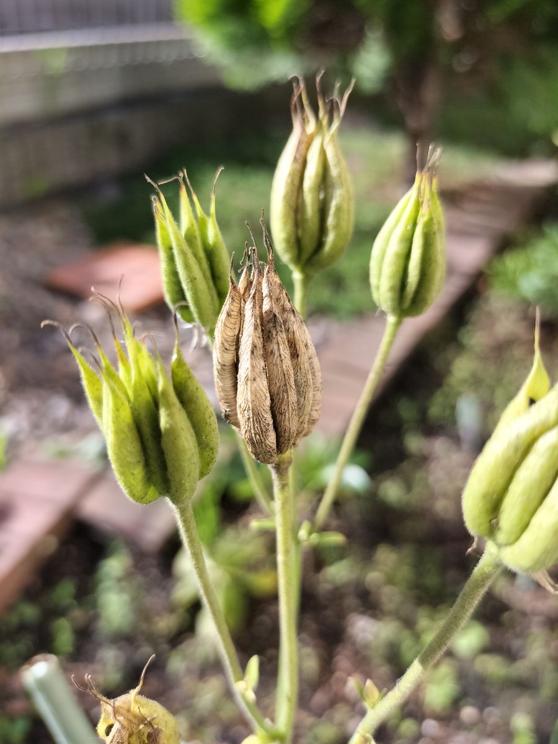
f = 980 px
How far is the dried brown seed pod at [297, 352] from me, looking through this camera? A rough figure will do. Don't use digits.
twelve centimetres
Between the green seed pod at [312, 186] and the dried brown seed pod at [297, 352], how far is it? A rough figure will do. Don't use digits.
three centimetres
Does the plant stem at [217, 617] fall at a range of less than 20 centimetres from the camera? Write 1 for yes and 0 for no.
1
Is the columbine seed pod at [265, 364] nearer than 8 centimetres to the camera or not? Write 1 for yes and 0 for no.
0
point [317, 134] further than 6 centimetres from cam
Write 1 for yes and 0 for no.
1
